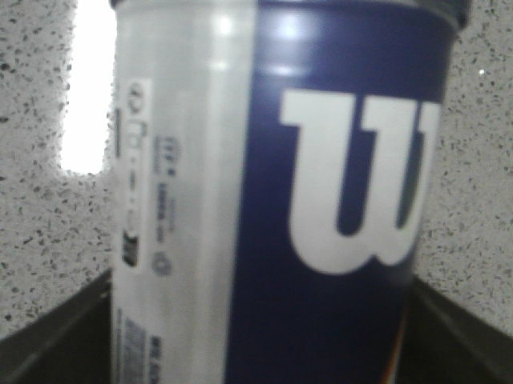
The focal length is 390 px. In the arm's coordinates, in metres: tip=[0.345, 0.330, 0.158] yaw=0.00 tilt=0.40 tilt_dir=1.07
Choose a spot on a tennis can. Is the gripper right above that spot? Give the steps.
Tennis can: at (273, 199)
Spot straight below the gripper: (261, 290)
Error right in the picture ≈ -0.007 m (measured parallel to the ground, though from here the point appears right of the landing spot)
Error up in the picture ≈ 0.030 m
Picture right, in the arm's axes = (cos(yaw), sin(yaw)) = (cos(0.00), sin(0.00)) = (1.000, 0.000)
Picture up, in the arm's axes = (-sin(yaw), cos(yaw)) = (0.000, 1.000)
Move = error right × picture right + error up × picture up = -0.007 × (1.000, 0.000) + 0.030 × (0.000, 1.000) = (-0.007, 0.030) m
Target = tip + move = (0.345, 0.330) + (-0.007, 0.030) = (0.338, 0.360) m
Distance to move = √((-0.007)² + 0.030²) = 0.031 m
Lined up (within 0.02 m)? 0.031 ≥ 0.02, so no
